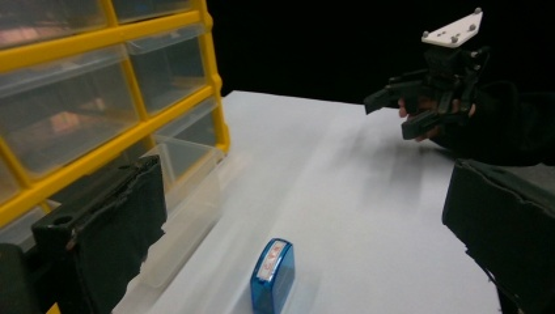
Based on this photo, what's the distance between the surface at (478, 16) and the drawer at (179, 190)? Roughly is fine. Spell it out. forty-one centimetres
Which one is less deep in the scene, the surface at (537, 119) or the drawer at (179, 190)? the drawer at (179, 190)
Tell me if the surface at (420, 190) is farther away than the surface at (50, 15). yes
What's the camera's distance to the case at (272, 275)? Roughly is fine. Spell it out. twenty-two centimetres
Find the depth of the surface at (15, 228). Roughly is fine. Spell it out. twenty-one centimetres
